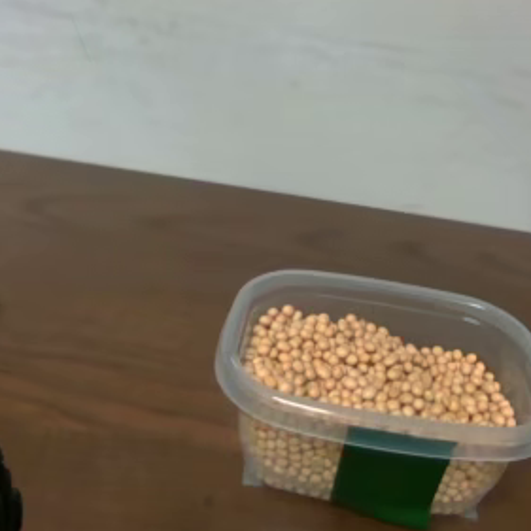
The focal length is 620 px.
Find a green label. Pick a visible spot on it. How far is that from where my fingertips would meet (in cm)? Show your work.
Where the fingertips would meet: at (306, 505), depth ≈ 9.5 cm
Green label: at (386, 482), depth ≈ 27.7 cm
Ahead = object depth - fingertip depth = 27.7 - 9.5 = 18.2 cm
Right of the fingertips ≈ 3.6 cm
Down from the fingertips ≈ 5.7 cm
Straight-line distance = sqrt(ahead^2 + right^2 + down^2) = sqrt(18.2^2 + 3.6^2 + 5.7^2) = 19.4 cm
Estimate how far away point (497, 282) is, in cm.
53.7
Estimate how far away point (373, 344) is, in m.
0.33
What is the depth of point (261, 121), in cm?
58.9
